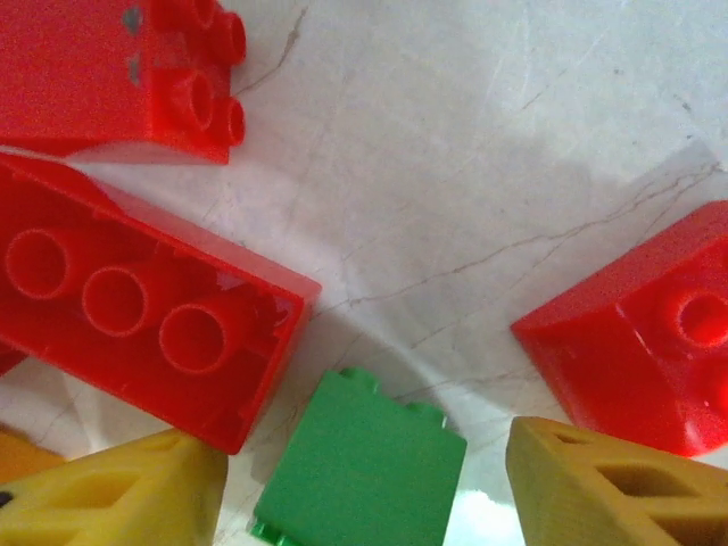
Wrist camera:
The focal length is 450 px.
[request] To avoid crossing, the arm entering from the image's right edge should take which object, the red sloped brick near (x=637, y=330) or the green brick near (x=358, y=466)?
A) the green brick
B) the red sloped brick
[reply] B) the red sloped brick
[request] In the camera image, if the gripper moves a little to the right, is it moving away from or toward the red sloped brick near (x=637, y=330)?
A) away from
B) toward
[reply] B) toward
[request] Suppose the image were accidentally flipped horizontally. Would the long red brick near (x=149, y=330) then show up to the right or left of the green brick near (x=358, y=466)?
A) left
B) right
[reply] B) right
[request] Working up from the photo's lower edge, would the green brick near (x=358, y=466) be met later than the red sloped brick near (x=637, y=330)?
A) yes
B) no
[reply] B) no
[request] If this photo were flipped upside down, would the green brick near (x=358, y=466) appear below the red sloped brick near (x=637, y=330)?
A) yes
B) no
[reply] B) no
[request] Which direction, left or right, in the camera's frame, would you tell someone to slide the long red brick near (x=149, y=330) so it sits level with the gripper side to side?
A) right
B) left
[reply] A) right
